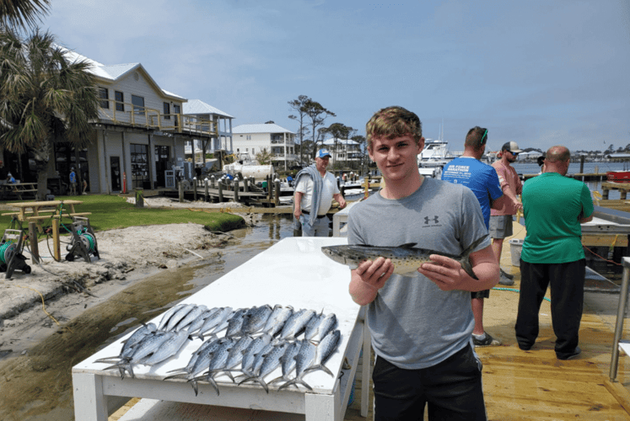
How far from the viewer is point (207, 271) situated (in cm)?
1153

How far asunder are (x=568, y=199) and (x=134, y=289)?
9.30m

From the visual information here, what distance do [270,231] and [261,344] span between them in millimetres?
17690

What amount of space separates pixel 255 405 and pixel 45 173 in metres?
23.9

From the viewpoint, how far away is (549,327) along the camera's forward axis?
16.8 ft

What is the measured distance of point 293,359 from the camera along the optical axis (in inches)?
84.6

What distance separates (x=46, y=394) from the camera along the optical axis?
5203 millimetres

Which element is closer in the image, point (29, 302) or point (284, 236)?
point (29, 302)

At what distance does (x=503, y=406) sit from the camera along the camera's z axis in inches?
134

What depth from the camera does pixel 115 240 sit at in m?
12.7

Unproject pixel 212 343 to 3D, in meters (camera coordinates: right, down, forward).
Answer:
(-0.59, 0.78, 2.30)

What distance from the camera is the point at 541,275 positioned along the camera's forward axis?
13.7ft

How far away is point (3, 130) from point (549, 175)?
24.2m

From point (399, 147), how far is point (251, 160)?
56023 millimetres

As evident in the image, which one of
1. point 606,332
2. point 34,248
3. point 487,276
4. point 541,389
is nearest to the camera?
point 487,276

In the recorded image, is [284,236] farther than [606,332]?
Yes

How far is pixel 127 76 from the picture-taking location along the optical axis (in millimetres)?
29812

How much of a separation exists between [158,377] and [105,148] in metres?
29.2

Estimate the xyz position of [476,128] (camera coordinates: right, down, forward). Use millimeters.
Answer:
(1752, -890, 4270)

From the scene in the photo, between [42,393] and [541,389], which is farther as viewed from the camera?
[42,393]

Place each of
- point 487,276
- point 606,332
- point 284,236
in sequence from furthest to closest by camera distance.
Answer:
point 284,236, point 606,332, point 487,276

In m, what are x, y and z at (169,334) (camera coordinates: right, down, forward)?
(-0.90, 0.77, 2.45)

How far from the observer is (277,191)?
25.2 metres
